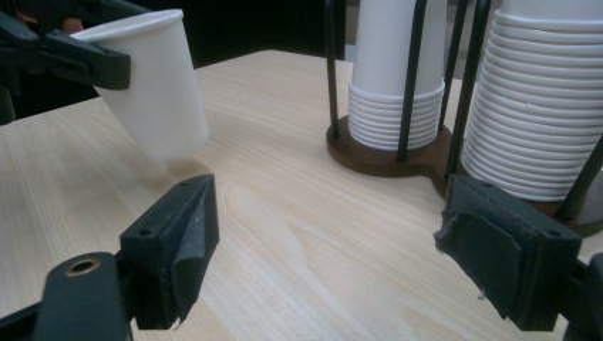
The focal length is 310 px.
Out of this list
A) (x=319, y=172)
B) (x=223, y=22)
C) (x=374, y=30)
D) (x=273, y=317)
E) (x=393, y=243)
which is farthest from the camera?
(x=223, y=22)

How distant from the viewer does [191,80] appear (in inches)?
8.90

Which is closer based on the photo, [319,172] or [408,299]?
[408,299]

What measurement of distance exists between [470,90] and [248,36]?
127.4cm

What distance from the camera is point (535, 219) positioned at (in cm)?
6.8

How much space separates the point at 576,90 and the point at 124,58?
24.5 cm

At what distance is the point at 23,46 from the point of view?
0.542ft

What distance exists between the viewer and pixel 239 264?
0.179 meters

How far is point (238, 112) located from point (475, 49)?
0.270 meters

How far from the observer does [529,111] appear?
16.3cm

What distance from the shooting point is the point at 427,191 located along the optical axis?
21.9cm

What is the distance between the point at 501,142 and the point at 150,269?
0.195 metres

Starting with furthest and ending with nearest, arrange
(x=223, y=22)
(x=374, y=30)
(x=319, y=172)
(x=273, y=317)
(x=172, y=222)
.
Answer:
(x=223, y=22) > (x=319, y=172) > (x=374, y=30) > (x=273, y=317) > (x=172, y=222)

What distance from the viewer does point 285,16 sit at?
1368 millimetres

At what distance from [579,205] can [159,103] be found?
0.273 metres

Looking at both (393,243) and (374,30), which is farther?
(374,30)

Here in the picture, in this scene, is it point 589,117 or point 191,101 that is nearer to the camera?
point 589,117

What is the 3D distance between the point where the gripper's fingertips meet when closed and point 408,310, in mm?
81

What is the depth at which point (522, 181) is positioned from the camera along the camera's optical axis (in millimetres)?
182

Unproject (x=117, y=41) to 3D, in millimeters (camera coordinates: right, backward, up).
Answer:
(-111, -186, 78)

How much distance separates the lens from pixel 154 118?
0.218 metres

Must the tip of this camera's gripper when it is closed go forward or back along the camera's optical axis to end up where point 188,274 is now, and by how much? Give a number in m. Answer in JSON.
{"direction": "back", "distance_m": 0.039}

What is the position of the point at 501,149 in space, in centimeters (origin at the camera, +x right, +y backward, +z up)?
(12.0, -18.4, 1.2)

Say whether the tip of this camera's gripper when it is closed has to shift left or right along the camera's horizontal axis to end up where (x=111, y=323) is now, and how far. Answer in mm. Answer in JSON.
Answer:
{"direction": "left", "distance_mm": 38}

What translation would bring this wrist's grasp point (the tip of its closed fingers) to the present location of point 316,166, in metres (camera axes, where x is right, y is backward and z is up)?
(0.004, -0.147, 0.010)

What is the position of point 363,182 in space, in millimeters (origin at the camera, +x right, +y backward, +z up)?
(47, -235, -9)

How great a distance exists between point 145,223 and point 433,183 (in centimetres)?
20.4
